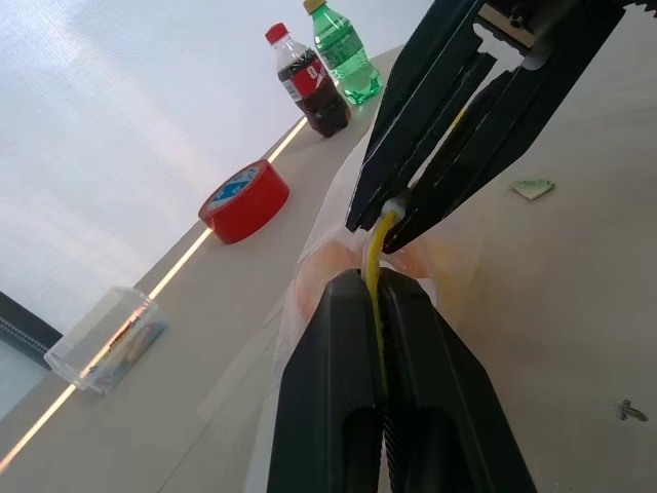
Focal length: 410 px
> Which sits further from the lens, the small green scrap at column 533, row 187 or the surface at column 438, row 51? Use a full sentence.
In this photo, of the surface at column 438, row 51 and the small green scrap at column 533, row 187, the more distant one is the small green scrap at column 533, row 187.
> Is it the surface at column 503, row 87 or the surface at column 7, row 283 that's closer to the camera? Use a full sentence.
Of the surface at column 503, row 87 and the surface at column 7, row 283, the lower depth value goes to the surface at column 503, row 87.
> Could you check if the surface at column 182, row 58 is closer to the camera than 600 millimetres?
no
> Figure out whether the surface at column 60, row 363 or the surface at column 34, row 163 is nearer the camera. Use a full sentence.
When the surface at column 34, row 163 and the surface at column 60, row 363 are compared by distance to the camera, the closer is the surface at column 60, row 363.
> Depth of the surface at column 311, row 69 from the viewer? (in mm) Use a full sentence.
Seen from the camera, the surface at column 311, row 69 lies at a depth of 543 millimetres.
